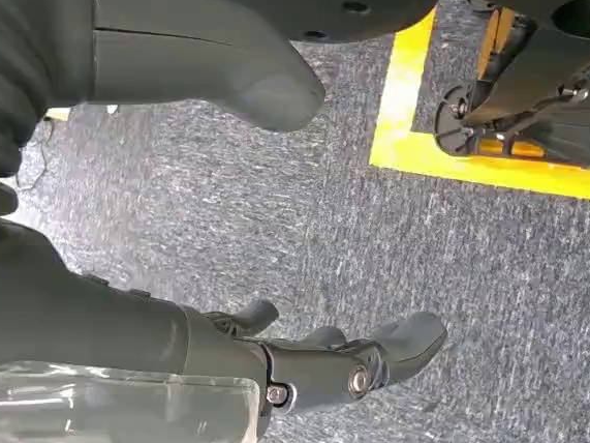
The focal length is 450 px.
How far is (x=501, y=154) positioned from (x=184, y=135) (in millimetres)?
746

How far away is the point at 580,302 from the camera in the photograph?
54.0cm

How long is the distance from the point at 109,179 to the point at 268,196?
2.024 ft

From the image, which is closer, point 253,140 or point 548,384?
point 548,384

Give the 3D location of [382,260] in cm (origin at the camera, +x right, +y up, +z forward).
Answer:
(14.4, -6.3, 72.6)

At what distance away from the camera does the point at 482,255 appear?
2.042 feet

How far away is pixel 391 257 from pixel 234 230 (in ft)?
1.230

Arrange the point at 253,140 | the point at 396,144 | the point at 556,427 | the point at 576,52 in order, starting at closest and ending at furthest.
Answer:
the point at 576,52 < the point at 556,427 < the point at 396,144 < the point at 253,140

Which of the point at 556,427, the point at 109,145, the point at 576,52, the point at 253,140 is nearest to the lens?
the point at 576,52

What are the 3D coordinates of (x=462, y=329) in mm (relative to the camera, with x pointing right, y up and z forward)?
(243, -157, 633)

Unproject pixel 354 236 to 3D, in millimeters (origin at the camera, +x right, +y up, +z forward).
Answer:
(104, -26, 764)

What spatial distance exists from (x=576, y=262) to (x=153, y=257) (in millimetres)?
924

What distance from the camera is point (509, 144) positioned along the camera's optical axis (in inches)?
22.70

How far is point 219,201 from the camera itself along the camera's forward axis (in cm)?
99.3

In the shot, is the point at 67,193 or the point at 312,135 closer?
the point at 312,135

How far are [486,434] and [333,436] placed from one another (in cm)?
26.7

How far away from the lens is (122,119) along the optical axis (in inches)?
49.93

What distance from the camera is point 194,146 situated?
1059 mm

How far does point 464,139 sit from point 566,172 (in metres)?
0.144

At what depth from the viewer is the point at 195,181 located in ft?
3.439

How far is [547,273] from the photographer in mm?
566

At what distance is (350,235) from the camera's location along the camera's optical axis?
0.768 meters

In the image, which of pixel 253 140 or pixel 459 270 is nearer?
pixel 459 270
